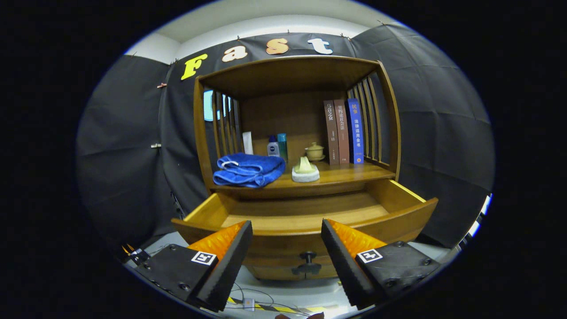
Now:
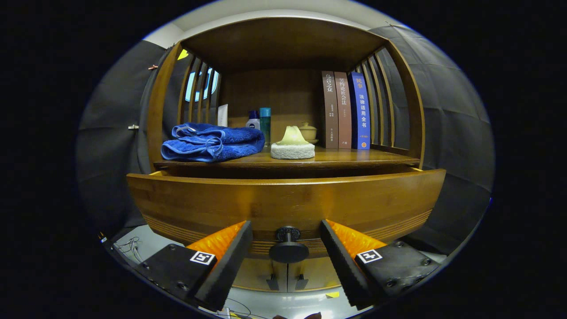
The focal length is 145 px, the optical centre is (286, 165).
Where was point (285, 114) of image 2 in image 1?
[296, 135]
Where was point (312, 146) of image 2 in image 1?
[317, 172]
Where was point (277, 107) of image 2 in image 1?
[289, 129]
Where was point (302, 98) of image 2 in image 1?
[310, 119]
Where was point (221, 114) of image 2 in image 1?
[247, 140]
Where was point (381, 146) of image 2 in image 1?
[372, 160]
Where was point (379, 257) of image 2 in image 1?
on the gripper
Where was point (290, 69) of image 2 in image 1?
[296, 93]
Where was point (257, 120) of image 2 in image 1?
[275, 144]
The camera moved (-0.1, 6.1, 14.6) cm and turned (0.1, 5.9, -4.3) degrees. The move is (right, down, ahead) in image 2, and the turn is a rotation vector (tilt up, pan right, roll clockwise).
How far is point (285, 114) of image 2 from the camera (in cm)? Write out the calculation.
In image 1: (296, 135)
Lens distortion: too large to triangulate
Depth: about 51.1 cm
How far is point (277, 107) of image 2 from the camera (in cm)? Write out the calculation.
In image 1: (289, 129)
Lens distortion: too large to triangulate
Depth: about 50.5 cm
